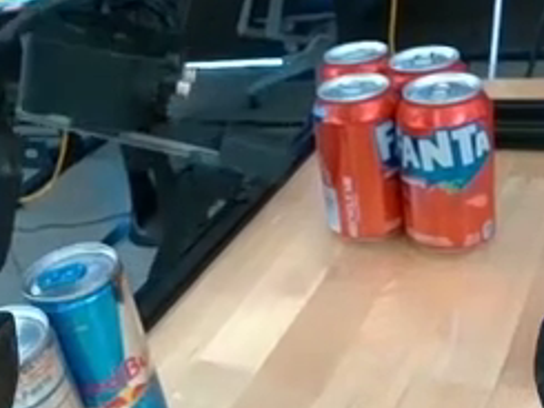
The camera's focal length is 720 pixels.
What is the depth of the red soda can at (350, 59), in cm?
59.3
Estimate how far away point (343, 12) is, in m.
3.185
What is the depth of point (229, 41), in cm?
375.5
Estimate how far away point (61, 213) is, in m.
3.094
